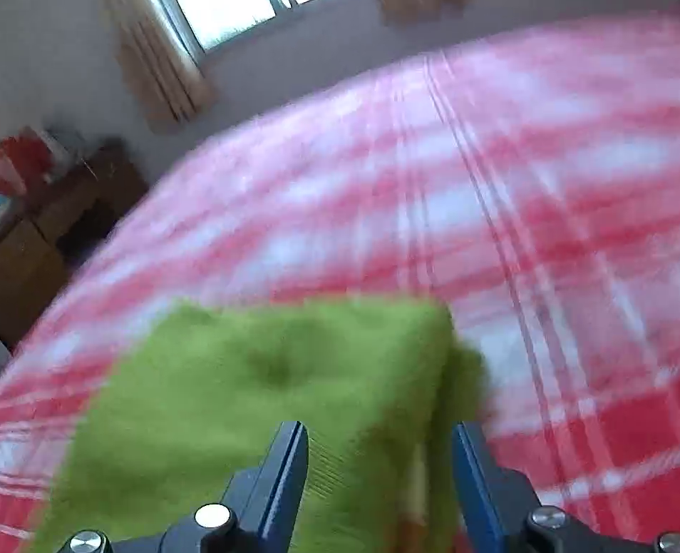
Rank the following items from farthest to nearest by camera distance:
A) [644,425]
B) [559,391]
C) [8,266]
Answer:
[8,266] → [559,391] → [644,425]

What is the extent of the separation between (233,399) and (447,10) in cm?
193.4

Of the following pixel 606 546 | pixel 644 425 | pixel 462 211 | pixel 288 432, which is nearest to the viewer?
pixel 606 546

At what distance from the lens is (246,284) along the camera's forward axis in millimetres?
375

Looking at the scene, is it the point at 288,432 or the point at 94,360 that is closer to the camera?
the point at 288,432

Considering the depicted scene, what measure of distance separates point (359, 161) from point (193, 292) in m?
0.25

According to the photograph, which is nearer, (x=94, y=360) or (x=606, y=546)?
(x=606, y=546)

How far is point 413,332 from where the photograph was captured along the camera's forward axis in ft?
0.61

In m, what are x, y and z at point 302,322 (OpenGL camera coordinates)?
(-0.019, -0.023, -0.222)

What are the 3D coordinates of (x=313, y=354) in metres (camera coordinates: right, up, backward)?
(-0.013, -0.036, -0.201)

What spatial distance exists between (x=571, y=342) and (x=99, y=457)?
0.786 feet

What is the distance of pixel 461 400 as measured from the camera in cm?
18.3

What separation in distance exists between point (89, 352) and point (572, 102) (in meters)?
0.61

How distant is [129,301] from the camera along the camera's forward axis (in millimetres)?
484

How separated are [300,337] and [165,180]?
3.431 ft

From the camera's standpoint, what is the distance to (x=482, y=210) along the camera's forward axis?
313 mm

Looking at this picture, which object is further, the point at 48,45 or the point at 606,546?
the point at 48,45

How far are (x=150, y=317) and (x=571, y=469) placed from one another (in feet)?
1.31

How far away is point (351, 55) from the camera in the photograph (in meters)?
1.81

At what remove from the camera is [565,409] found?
163 mm

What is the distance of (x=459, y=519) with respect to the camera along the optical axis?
0.468ft

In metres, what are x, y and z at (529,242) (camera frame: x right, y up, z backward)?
(0.120, 0.023, -0.259)

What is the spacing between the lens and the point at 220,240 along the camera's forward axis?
498 mm
